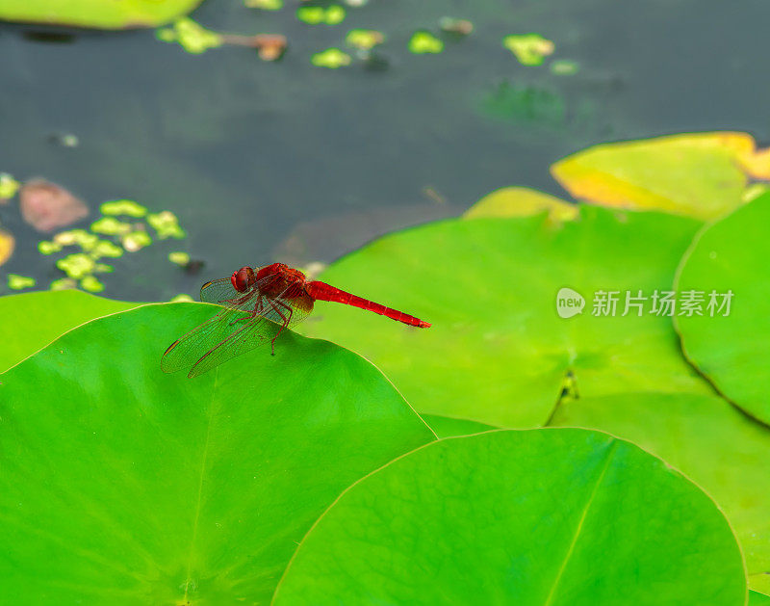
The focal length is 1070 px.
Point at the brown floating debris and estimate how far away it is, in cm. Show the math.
Pixel: (49, 205)
Edges: (19, 197), (86, 216)
Span in pixels = √((86 − 19)² + (216 − 197)²) = 70 px
True span ≈ 2.0 cm
Distance = focal length × true span ÷ span in pixels = 1070 × 2.0 ÷ 70 = 30.6 cm
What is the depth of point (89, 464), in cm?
18.5
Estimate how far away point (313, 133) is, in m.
0.334
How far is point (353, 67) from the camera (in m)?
0.353
